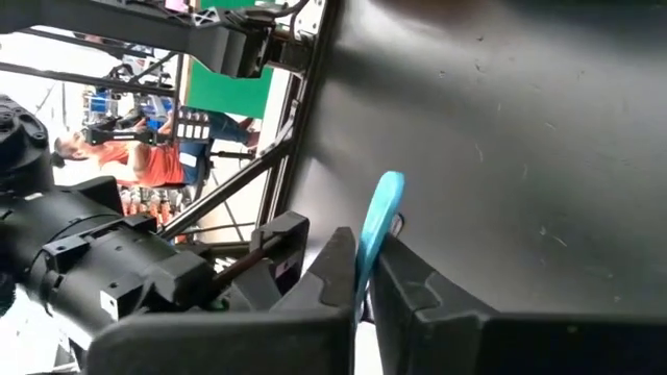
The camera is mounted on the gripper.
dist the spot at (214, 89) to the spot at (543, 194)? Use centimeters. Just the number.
161.3

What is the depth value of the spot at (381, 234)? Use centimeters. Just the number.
8.8

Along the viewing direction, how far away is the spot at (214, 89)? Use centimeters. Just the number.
160.3

